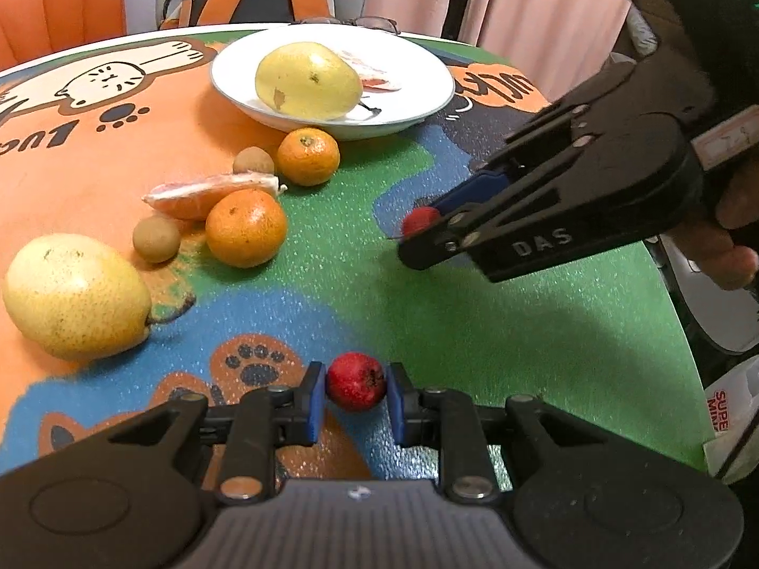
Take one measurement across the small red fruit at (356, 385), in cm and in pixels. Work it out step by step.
True size ≈ 2.3 cm
Opposite edges: (356, 352), (356, 411)
Size in the image = 411 - 352 = 59 px
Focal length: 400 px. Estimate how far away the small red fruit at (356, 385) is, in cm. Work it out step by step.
Distance from the camera = focal length × true size / size in the image = 400 × 2.3 / 59 = 15.6 cm
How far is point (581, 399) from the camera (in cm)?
19.0
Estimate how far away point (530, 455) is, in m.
0.069
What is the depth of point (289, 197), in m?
0.251
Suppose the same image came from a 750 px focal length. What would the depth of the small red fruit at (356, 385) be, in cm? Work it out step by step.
Distance from the camera = focal length × true size / size in the image = 750 × 2.3 / 59 = 29.2 cm
